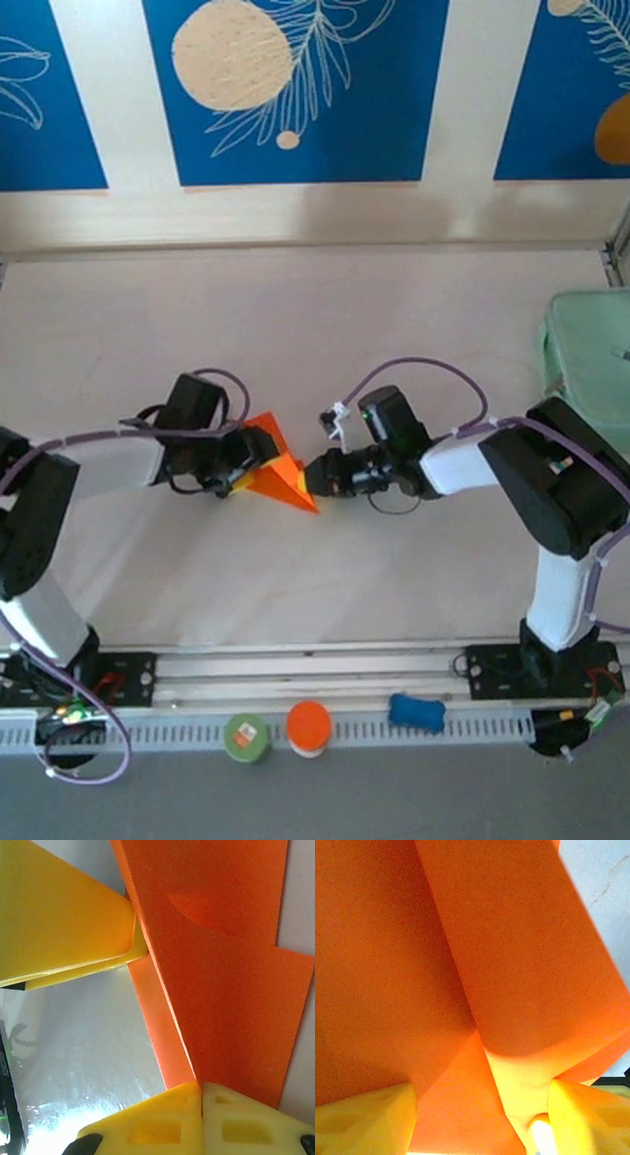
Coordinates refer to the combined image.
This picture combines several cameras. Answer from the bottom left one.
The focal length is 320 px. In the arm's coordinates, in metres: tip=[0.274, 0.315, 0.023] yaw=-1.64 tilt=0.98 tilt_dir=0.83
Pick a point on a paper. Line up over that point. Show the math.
Paper: at (216, 992)
Spot straight below the gripper: (230, 1092)
Gap right in the image ~ -0.002 m
Gap up in the image ~ 0.031 m
Image right, in the arm's axes = (cos(yaw), sin(yaw)) = (cos(-1.64), sin(-1.64)) = (-0.069, -0.998)
Image up, in the arm's axes = (-sin(yaw), cos(yaw)) = (0.998, -0.069)
Move = gap right * image right + gap up * image up = -0.002 * (-0.069, -0.998) + 0.031 * (0.998, -0.069) = (0.031, 0.000) m
New position = tip + move = (0.274, 0.315) + (0.031, 0.000) = (0.305, 0.315) m
Distance to move = sqrt(0.031**2 + 0.000**2) = 0.031 m
Lined up already (within 0.02 m)? 0.031 >= 0.02, so no
